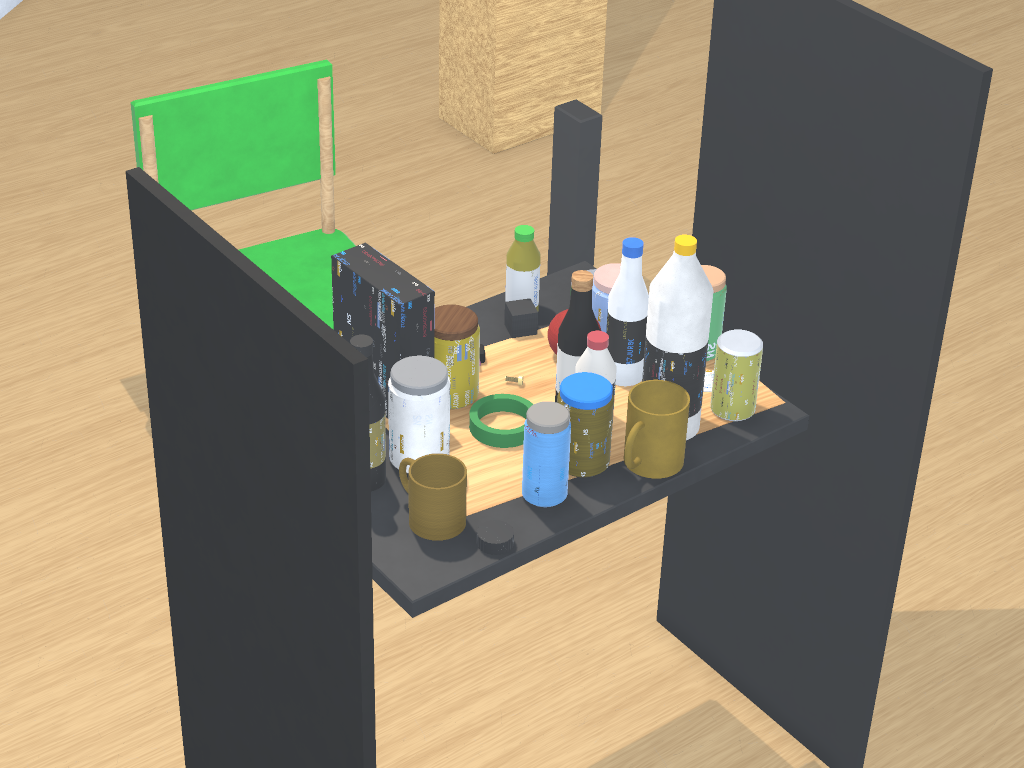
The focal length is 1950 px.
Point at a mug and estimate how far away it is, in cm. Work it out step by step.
Location: (656, 428)
Edges: (652, 477), (660, 380)
Size in pixels = sqrt((660 - 652)^2 + (477 - 380)^2) = 97 px
Actual size ≈ 13.6 cm
Distance from the camera = focal length * actual size / size in pixels = 1950 * 13.6 / 97 = 273.4 cm
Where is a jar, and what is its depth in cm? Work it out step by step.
Location: (418, 409)
Edges: (419, 356), (419, 457)
Size in pixels = 457 - 356 = 101 px
Actual size ≈ 13.9 cm
Distance from the camera = focal length * actual size / size in pixels = 1950 * 13.9 / 101 = 268.4 cm
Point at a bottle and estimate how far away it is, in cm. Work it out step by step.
Location: (523, 267)
Edges: (521, 298), (524, 225)
Size in pixels = sqrt((524 - 521)^2 + (298 - 225)^2) = 73 px
Actual size ≈ 11.7 cm
Distance from the camera = focal length * actual size / size in pixels = 1950 * 11.7 / 73 = 312.5 cm
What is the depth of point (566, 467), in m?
2.633
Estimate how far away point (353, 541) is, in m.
2.370
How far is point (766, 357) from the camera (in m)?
3.291
